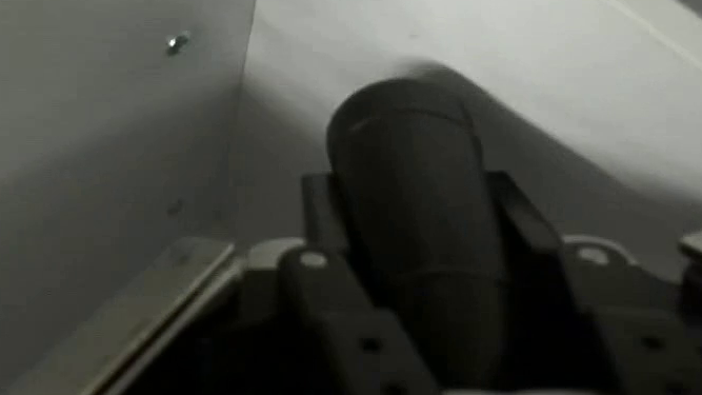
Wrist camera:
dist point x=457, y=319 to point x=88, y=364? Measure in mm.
roughly 59 mm
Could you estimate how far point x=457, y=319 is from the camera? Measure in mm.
roughly 130 mm
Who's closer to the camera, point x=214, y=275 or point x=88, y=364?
point x=88, y=364
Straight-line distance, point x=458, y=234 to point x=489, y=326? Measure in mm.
roughly 18 mm
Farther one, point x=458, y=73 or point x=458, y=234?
point x=458, y=73
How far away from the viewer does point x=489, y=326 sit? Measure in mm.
roughly 130 mm
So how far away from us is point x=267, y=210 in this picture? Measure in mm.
roughly 318 mm
